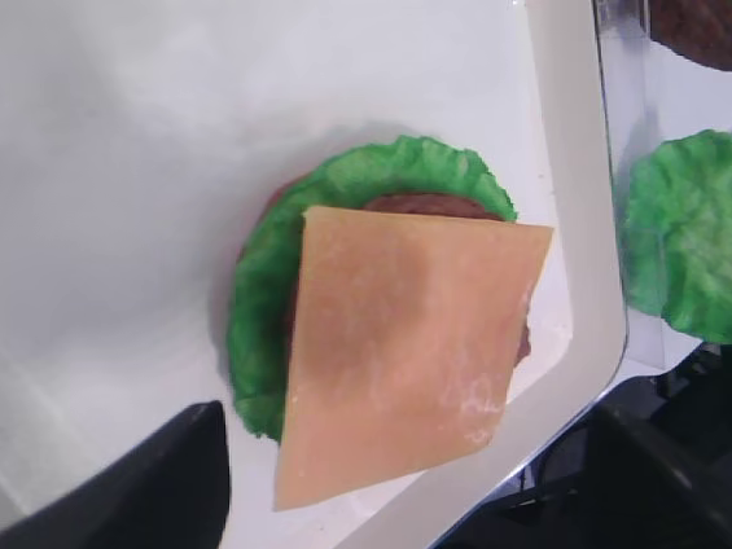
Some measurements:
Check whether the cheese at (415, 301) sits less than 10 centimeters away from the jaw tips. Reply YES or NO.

YES.

